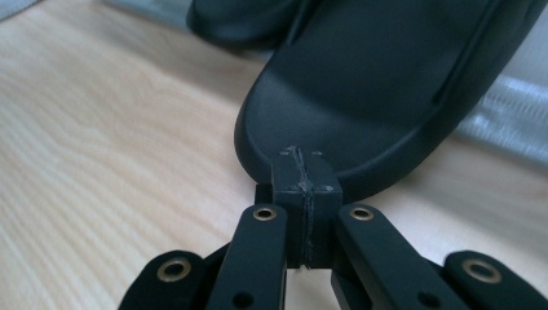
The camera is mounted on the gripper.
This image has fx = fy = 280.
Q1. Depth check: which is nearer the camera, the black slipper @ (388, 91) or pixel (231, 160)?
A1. The black slipper @ (388, 91)

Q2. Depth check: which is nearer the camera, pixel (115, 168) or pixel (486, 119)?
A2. Pixel (486, 119)

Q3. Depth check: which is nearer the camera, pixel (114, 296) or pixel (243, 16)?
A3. Pixel (114, 296)

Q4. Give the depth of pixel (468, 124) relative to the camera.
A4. 13.9 cm

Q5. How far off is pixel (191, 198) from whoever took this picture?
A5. 15.3 cm

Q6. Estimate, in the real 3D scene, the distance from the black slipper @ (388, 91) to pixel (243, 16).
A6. 9.6 cm

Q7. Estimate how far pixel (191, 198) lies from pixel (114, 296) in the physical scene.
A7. 5.8 cm

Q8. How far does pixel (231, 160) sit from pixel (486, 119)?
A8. 13.3 cm

